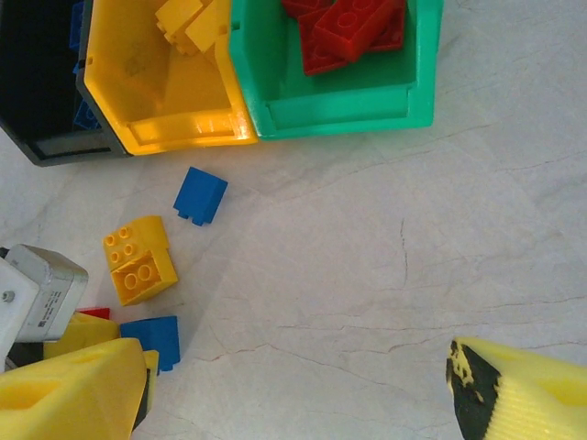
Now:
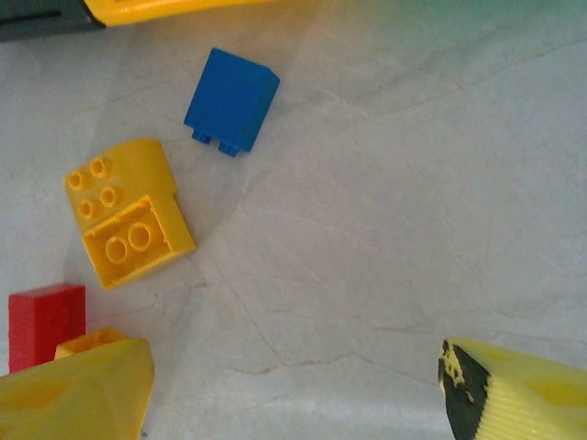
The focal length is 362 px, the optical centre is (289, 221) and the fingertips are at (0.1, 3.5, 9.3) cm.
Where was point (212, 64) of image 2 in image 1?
[190, 174]
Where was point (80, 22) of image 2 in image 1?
[120, 154]
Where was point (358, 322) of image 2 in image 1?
[269, 323]
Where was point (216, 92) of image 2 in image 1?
[191, 190]
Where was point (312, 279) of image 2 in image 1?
[244, 298]
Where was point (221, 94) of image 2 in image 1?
[193, 192]
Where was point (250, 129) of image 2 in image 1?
[210, 210]
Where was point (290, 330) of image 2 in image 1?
[231, 331]
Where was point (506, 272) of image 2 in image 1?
[346, 290]
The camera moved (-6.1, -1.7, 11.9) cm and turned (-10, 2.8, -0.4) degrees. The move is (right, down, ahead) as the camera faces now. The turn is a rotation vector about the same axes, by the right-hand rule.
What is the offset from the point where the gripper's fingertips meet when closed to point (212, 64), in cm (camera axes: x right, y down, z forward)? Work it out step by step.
Match in image 1: (190, 174)
Lens distortion: small
With the camera's turn undone = (190, 174) rotated by (10, -2.8, 0.4) degrees = (167, 106)
Disparity in x = 167 - 212 = -45 px
Pixels from centre = 167 - 289 = -122 px
Depth = (focal length * move right - pixels from centre * move ahead) / disparity = (362 * (-6.1) - (-122) * 11.9) / (-45) = (-2208.2 - (-1451.8)) / (-45) = -756.4 / (-45) = 16.8 cm
Right of the camera = (x - centre x) * depth / focal length = (212 - 289) * 16.8 / 362 = -3.6 cm
Down from the camera = (y - centre y) * depth / focal length = (64 - 221) * 16.8 / 362 = -7.3 cm
Offset = (right, down, depth) - fingertips = (-3.6, -7.3, 16.8) - (0.1, 3.5, 9.3) = (-3.7, -10.8, 7.5) cm
Between the fingers? no
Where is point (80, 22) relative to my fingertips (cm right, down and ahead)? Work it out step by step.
Match in image 1: (120, 154)
Lens distortion: small
With the camera's turn undone = (120, 154) rotated by (10, -2.8, 0.4) degrees = (89, 82)
Disparity in y = 82 - 22 = 60 px
Pixels from centre = 82 - 221 = -139 px
Depth = (focal length * move down - pixels from centre * move ahead) / disparity = (362 * (-1.7) - (-139) * 11.9) / 60 = (-615.4 - (-1654.1)) / 60 = 1038.7 / 60 = 17.3 cm
Right of the camera = (x - centre x) * depth / focal length = (80 - 289) * 17.3 / 362 = -10.0 cm
Down from the camera = (y - centre y) * depth / focal length = (22 - 221) * 17.3 / 362 = -9.5 cm
Offset = (right, down, depth) - fingertips = (-10.0, -9.5, 17.3) - (0.1, 3.5, 9.3) = (-10.1, -13.0, 8.0) cm
Between the fingers? no
